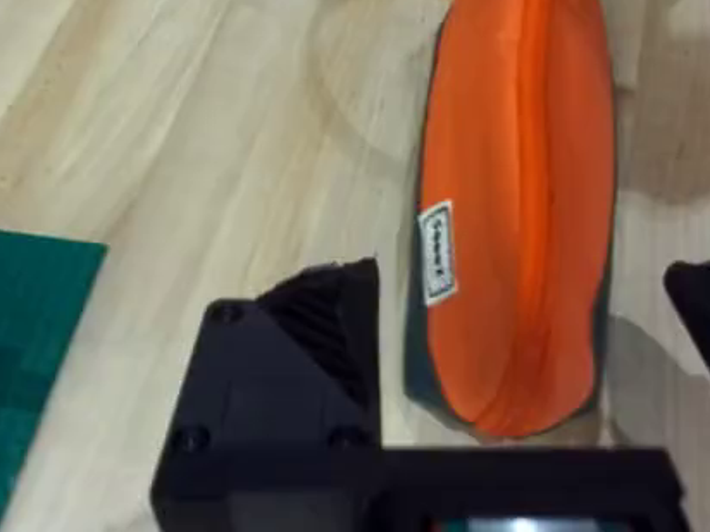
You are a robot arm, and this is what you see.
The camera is 26.3 centimetres above the table.
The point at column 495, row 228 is 8.3 centimetres above the table.
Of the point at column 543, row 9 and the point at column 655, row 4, the point at column 655, row 4 is lower.
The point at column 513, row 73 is 9.7 centimetres above the table.
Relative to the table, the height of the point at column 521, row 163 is 9.7 centimetres.
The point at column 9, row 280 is 0.0 centimetres above the table.
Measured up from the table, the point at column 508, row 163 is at 9.3 centimetres.
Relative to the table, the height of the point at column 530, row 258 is 9.3 centimetres.
